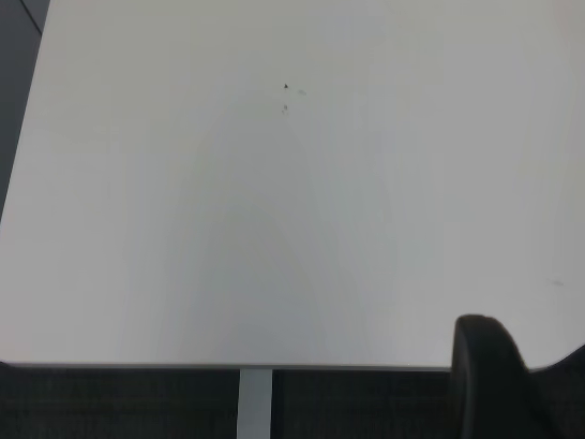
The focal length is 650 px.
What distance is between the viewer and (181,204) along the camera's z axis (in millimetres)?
514

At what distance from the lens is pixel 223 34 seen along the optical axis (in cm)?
57.7

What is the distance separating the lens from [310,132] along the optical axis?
0.535 m

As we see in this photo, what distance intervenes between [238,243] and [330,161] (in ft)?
0.325

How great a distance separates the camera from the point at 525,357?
0.454 m

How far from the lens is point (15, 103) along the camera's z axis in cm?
100.4

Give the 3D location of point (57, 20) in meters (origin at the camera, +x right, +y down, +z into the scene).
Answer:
(-0.207, -0.176, 0.591)

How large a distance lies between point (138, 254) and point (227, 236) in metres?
0.068

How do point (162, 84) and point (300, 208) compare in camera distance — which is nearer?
point (300, 208)

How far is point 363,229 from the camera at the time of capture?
1.636 ft

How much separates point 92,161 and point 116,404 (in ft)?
3.051

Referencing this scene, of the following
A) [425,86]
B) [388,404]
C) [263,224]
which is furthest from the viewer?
[388,404]

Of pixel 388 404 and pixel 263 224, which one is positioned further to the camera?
pixel 388 404

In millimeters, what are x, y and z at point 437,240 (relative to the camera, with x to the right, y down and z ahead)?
(110, 16, 492)

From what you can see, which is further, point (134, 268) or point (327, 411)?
point (327, 411)

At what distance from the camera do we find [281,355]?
0.463 meters

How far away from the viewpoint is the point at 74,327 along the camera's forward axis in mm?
479

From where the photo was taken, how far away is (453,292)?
1.561ft

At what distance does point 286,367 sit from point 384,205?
0.144 m

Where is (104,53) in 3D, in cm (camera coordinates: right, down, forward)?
(-16.2, -14.4, 57.5)

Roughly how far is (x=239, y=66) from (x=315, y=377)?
916mm

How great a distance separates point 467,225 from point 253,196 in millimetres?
166

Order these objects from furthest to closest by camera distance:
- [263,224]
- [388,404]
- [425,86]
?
[388,404] > [425,86] > [263,224]
